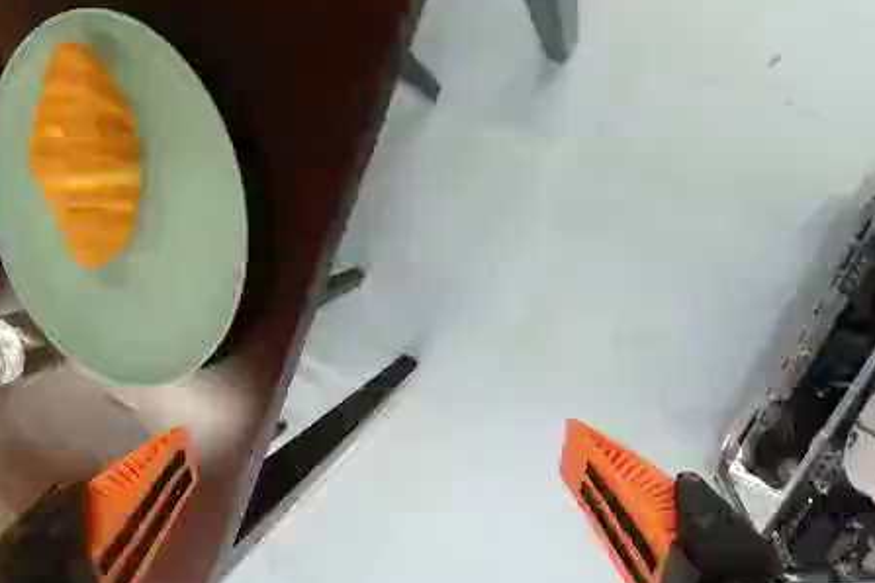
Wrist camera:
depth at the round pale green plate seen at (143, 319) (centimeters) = 35
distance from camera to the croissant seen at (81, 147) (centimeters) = 29
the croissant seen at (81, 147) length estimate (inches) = 5
